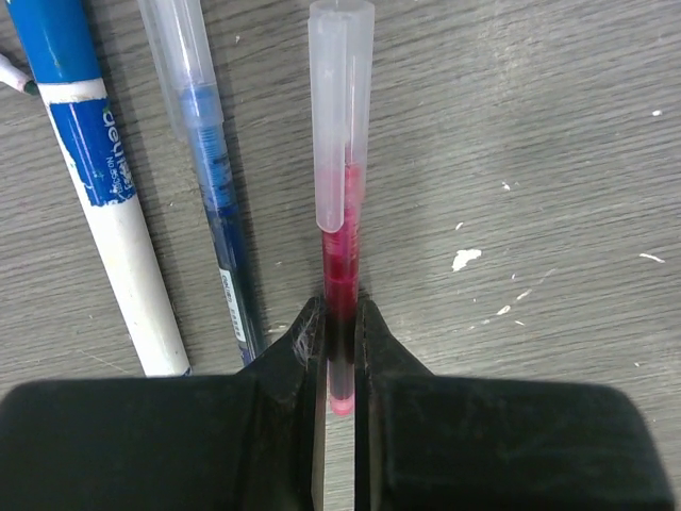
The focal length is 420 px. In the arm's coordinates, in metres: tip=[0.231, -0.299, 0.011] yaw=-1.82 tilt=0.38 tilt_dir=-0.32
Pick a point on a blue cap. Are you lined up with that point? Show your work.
Blue cap: pixel (53, 29)
Spot straight below the gripper: (334, 304)
Gap right in the picture ≈ -0.065 m
Gap up in the picture ≈ 0.087 m
Picture right, in the arm's axes = (cos(yaw), sin(yaw)) = (cos(-1.82), sin(-1.82)) = (-0.247, -0.969)
Picture up, in the arm's axes = (-sin(yaw), cos(yaw)) = (0.969, -0.247)
Move = gap right × picture right + gap up × picture up = -0.065 × (-0.247, -0.969) + 0.087 × (0.969, -0.247) = (0.100, 0.041) m
New position = tip + move = (0.231, -0.299) + (0.100, 0.041) = (0.331, -0.258) m
Length of the move = √(0.100² + 0.041²) = 0.108 m
Lined up (within 0.02 m)? 0.108 ≥ 0.02, so no
